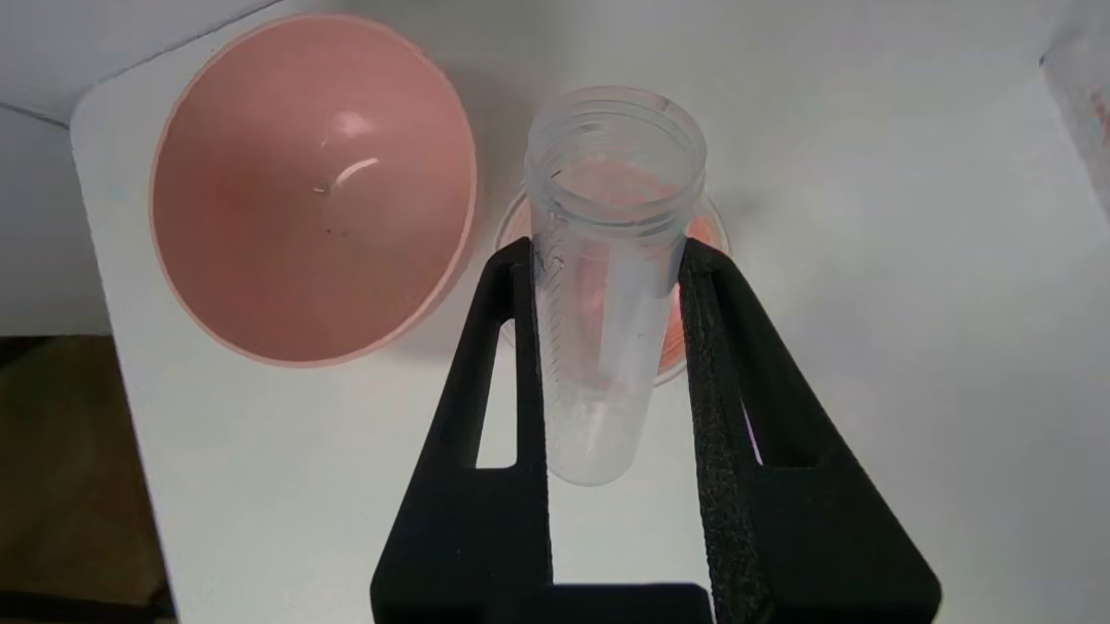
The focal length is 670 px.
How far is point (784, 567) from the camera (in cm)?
6.7
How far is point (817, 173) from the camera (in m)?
0.313
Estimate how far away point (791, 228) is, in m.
0.314
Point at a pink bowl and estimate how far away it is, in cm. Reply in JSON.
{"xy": [315, 168], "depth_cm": 34.3}
